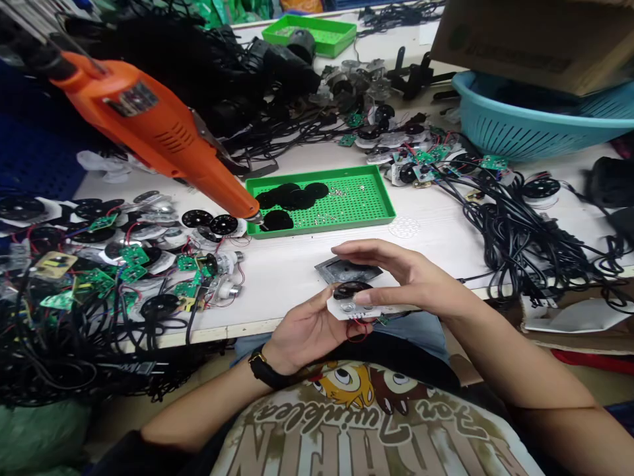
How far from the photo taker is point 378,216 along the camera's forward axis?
36.9 centimetres

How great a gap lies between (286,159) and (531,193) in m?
0.466

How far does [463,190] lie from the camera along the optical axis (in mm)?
377

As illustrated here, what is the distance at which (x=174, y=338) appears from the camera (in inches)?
12.71

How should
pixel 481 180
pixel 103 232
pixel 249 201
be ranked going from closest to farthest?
pixel 249 201 → pixel 103 232 → pixel 481 180

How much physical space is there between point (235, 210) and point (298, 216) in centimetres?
17.2

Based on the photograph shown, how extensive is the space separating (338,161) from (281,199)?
0.558ft

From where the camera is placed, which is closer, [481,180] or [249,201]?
[249,201]

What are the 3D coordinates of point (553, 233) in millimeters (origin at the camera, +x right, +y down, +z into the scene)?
(331, -8, 277)

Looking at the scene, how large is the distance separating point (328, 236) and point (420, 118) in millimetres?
413

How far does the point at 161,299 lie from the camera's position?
319 millimetres

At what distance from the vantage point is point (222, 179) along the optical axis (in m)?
0.185

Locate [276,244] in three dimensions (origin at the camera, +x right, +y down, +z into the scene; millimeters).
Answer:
(-70, 15, 375)

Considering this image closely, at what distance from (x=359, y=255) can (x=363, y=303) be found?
0.287ft

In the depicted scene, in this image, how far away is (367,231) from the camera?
1.198 feet

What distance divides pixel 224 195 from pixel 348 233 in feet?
0.735

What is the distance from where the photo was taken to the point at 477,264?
1.048 ft

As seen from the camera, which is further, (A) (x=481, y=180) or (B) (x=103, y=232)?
(A) (x=481, y=180)

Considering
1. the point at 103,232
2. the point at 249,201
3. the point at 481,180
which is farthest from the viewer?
the point at 481,180

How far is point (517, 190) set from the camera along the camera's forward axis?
369 millimetres

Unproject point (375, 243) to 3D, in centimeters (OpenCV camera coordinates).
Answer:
(5.9, 0.7, 21.0)

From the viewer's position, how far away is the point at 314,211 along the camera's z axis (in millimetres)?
386
